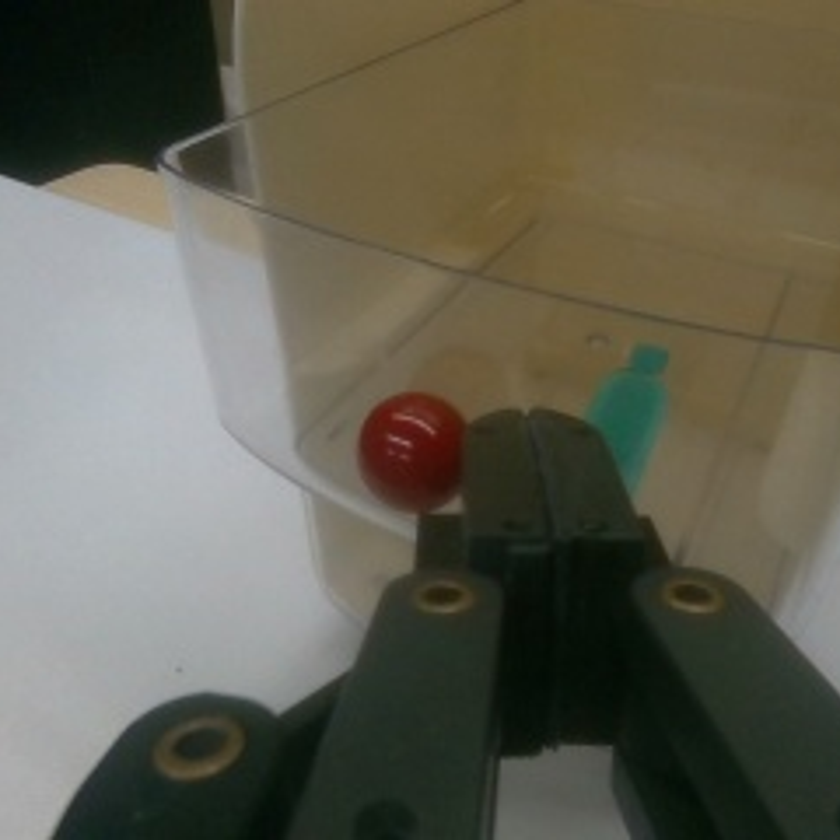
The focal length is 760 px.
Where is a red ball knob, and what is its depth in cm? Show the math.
Position in the image: (414, 425)
Endpoints: (411, 393), (411, 509)
Size in pixels = 509 - 393 = 116 px
True size ≈ 1.8 cm
Distance = focal length * true size / size in pixels = 760 * 1.8 / 116 = 11.8 cm
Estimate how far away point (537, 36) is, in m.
0.243
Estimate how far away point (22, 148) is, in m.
1.033
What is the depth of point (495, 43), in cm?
22.2
